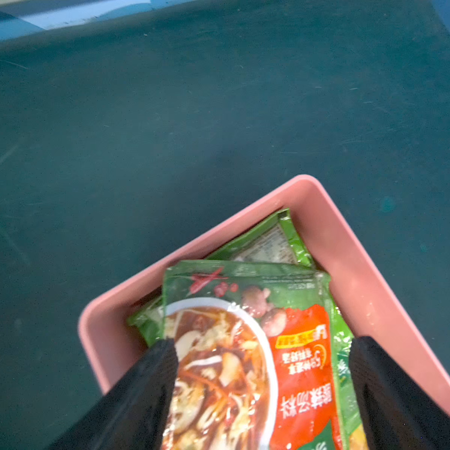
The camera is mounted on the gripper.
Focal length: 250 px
<question>Which direction, right or left, gets the pink tray at (327, 235) over to the green packet at (257, 394)?</question>
<answer>left</answer>
<question>is the pink tray at (327, 235) down or up from the green packet at (257, 394) in the frame</question>
<answer>up</answer>
<question>If we drive the gripper forward 5.1 cm, do the fingertips stop short of the point where they'd be even with the green packet at (257, 394)? (Y/N)</question>
<answer>N</answer>
